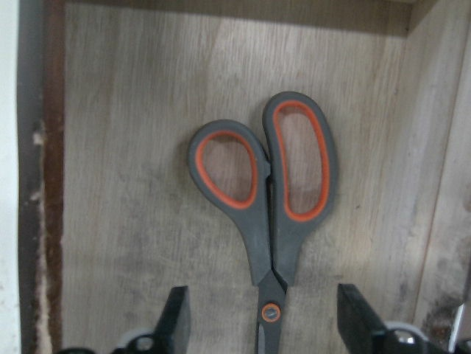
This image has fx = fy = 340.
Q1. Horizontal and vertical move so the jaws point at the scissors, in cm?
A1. 1 right / 3 up

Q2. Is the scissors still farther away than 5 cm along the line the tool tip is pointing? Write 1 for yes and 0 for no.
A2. 0

